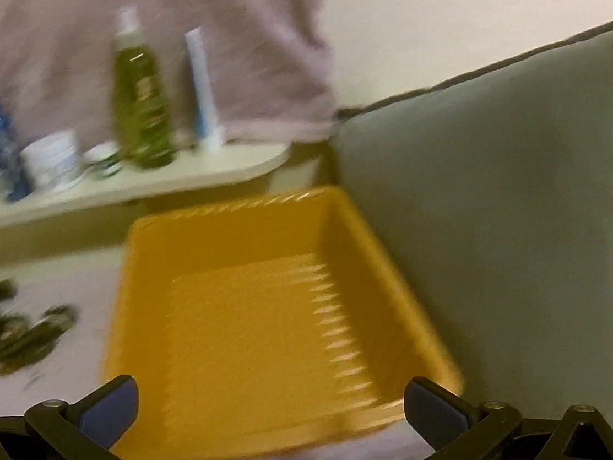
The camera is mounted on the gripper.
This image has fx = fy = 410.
closer to camera: the green bottle at (141, 124) or the large grey cushion at (540, 191)? Tell me briefly.
=> The large grey cushion, by the look of it.
The tray at (267, 326) — how wide is it in reality? Tell me briefly.
=> 21.0 cm or so.
Please report the distance between the lens and the tray at (267, 326). Tell me briefly.
=> The depth is 35.1 cm.
